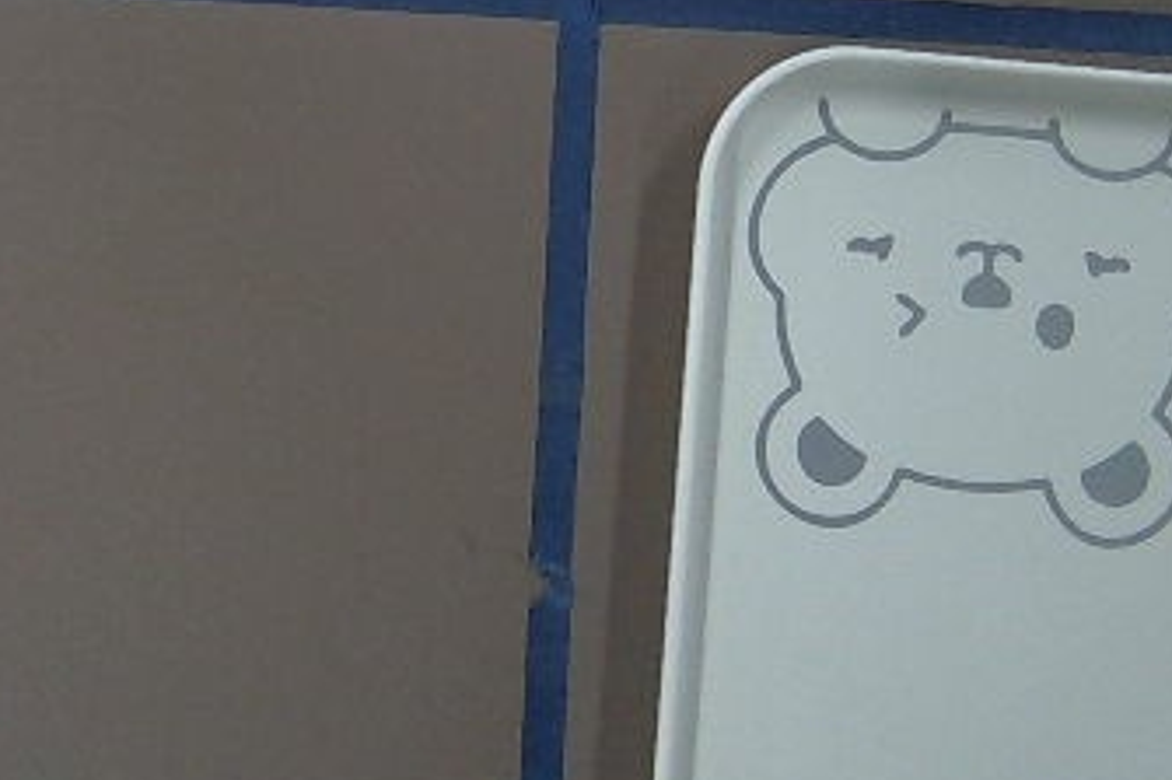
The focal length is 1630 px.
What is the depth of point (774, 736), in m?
0.375
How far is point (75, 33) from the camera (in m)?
0.377
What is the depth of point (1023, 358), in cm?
38.0
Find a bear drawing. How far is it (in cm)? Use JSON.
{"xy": [988, 292], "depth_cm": 38.1}
